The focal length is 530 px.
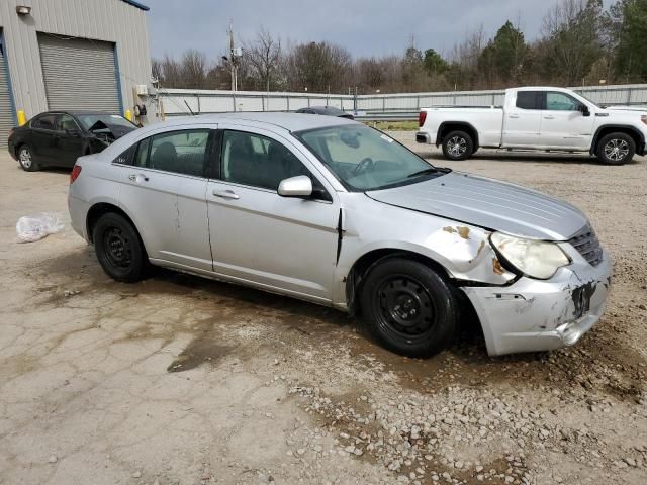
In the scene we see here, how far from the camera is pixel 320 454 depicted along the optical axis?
2646 millimetres

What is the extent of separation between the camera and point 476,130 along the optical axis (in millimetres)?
13930

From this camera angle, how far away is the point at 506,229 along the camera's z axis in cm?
319

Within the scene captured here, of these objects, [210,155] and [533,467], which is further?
[210,155]

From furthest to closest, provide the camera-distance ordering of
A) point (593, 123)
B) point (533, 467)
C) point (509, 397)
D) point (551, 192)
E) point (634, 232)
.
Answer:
point (593, 123) > point (551, 192) > point (634, 232) > point (509, 397) > point (533, 467)

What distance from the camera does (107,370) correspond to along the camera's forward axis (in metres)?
3.50

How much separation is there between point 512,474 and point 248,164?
2816 millimetres

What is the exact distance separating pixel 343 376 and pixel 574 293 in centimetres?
149

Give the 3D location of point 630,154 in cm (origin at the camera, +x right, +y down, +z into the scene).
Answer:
(749, -216, 1286)

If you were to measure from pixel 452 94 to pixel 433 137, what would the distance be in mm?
23900

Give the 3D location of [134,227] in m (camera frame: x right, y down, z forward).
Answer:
(-1.74, -0.14, 4.87)

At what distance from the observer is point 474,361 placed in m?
3.53

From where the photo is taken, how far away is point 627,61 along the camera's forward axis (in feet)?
153

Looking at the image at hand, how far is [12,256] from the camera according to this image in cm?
627

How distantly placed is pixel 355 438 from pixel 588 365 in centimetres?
171

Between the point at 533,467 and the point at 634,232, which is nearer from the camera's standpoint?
the point at 533,467

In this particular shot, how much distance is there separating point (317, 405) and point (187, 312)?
1.82m

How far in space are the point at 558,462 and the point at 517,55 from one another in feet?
194

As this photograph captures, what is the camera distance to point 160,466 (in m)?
2.57

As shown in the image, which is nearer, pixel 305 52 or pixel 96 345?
pixel 96 345

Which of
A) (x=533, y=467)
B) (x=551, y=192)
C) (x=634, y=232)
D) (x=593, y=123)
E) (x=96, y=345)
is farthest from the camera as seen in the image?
(x=593, y=123)

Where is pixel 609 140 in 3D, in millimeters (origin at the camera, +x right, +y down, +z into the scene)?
(7005, -2492, 12914)

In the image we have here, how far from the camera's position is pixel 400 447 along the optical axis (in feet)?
8.84
